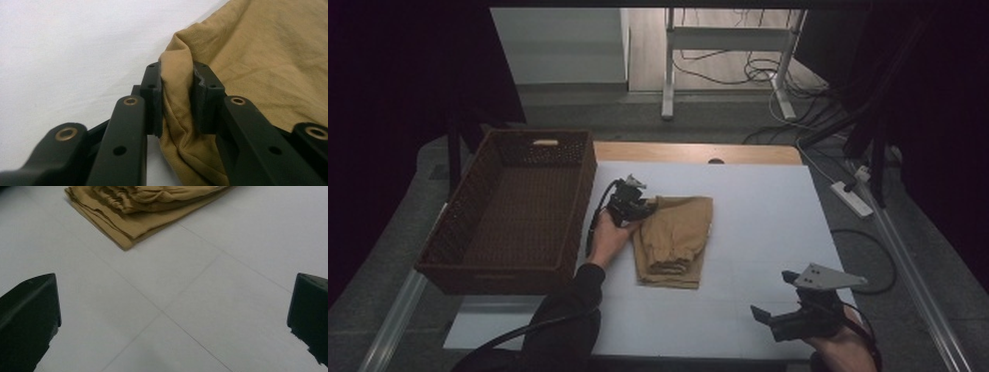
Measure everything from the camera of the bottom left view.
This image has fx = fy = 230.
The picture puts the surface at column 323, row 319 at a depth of 8.0 cm.
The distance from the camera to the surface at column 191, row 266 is 23.5 cm.
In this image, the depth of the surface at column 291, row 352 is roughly 19.1 cm.
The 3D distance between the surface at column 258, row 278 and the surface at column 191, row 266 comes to 6.3 cm.
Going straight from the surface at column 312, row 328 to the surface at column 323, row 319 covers 0.6 cm.
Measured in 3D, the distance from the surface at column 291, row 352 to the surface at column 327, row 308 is 13.1 cm.
